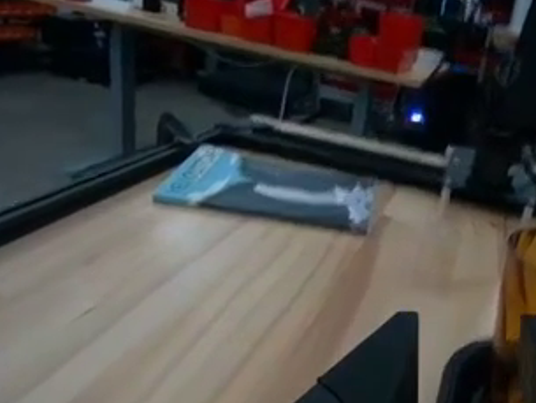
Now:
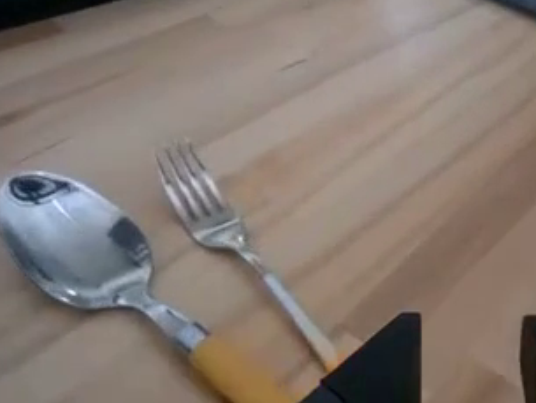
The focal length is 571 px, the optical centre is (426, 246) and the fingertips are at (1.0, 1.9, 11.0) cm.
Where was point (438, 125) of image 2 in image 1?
[232, 327]
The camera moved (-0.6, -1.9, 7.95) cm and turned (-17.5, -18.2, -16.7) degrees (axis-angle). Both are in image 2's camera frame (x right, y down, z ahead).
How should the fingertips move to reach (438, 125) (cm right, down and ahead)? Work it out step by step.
Same point in image 1: (232, 327)
Lens distortion: small
With the camera's turn undone = (232, 327) rotated by (17.5, 18.2, 16.7) degrees = (429, 121)
Shift in x = 429 - 438 = -9 px, too small to triangulate
Estimated depth ≈ 34.6 cm
Right of the camera = (x - centre x) · depth / focal length = (438 - 426) · 34.6 / 571 = 0.7 cm
Down from the camera = (y - centre y) · depth / focal length = (125 - 246) · 34.6 / 571 = -7.3 cm
Offset = (right, down, depth) - fingertips = (0.7, -7.3, 34.6) - (1.0, 1.9, 11.0) = (-0.3, -9.2, 23.6) cm
Between the fingers? no
